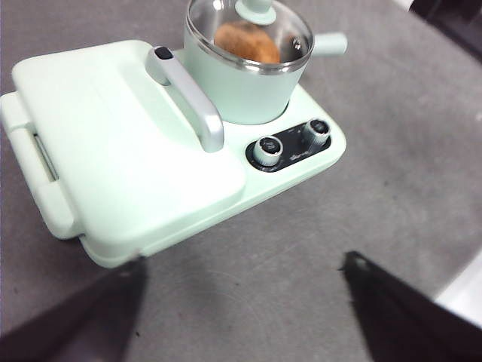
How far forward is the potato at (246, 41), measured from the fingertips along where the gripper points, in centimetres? The forward distance from the fingertips along the gripper's pointing direction to the potato at (246, 41) is 33.7 cm.
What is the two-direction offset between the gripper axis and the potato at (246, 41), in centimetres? Centering the claw on the potato at (246, 41) means moving it 0.1 cm left and 8.4 cm up.
